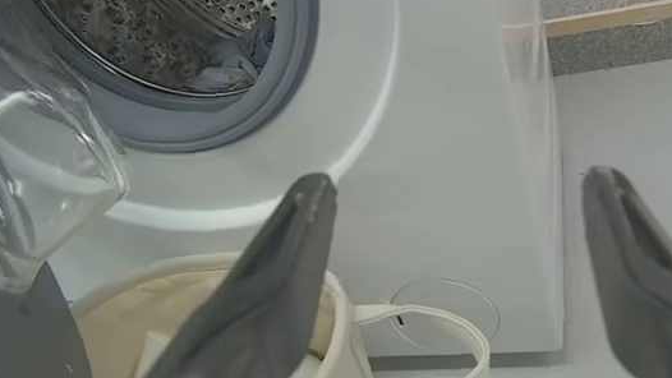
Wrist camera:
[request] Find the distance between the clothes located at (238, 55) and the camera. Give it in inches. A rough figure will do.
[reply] 29 inches
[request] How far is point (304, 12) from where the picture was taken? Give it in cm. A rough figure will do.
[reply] 49 centimeters
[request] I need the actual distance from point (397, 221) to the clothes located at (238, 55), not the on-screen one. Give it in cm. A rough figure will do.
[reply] 29 centimeters
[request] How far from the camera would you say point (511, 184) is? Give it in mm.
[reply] 518 millimeters
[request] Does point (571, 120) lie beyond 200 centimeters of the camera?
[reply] No
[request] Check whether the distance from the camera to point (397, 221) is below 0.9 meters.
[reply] Yes
